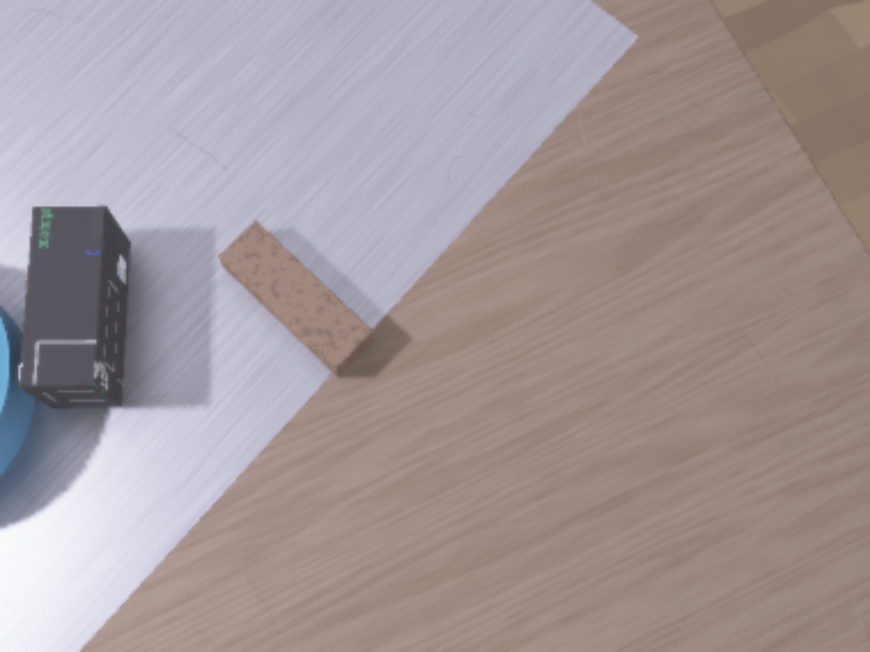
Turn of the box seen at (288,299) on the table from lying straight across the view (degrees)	43 deg
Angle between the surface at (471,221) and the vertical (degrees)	88 deg
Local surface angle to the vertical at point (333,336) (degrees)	90 deg
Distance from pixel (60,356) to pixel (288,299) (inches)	4.1 in
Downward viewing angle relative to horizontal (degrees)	76 deg
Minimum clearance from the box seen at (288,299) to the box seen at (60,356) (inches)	1.8 in
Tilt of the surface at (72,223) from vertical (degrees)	90 deg
